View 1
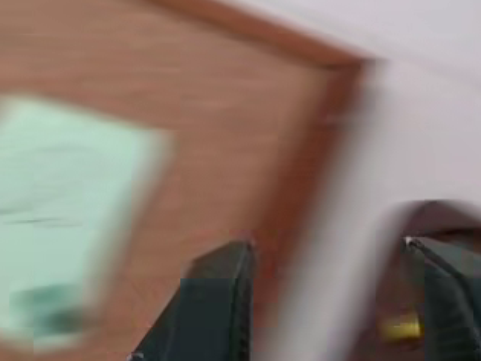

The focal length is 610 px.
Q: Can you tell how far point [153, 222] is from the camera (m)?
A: Point [153, 222] sits about 0.171 m away.
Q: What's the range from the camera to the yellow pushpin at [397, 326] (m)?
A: Estimated at 0.162 m.
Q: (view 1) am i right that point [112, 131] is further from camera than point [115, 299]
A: yes
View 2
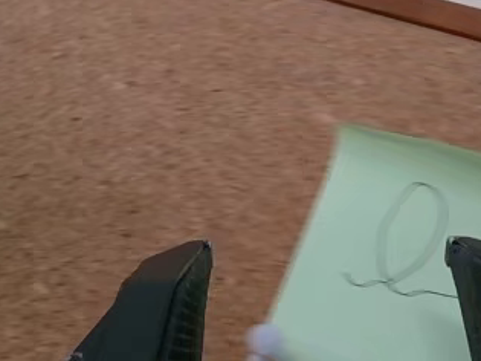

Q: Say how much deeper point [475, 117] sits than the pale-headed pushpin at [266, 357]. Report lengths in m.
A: It's 0.062 m deeper.
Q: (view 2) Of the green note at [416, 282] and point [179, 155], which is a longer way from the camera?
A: Point [179, 155], by depth.
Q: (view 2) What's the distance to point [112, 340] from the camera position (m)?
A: 0.071 m.
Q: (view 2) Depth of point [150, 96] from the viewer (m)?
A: 0.189 m, roughly.
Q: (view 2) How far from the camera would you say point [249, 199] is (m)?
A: Maybe 0.158 m.
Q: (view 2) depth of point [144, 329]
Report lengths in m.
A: It's 0.072 m away.
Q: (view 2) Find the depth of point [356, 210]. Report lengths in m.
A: It's about 0.153 m away.
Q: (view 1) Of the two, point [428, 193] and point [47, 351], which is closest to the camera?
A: The closer one is point [47, 351].
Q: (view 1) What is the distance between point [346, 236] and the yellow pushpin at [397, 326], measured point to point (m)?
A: I get 0.039 m.
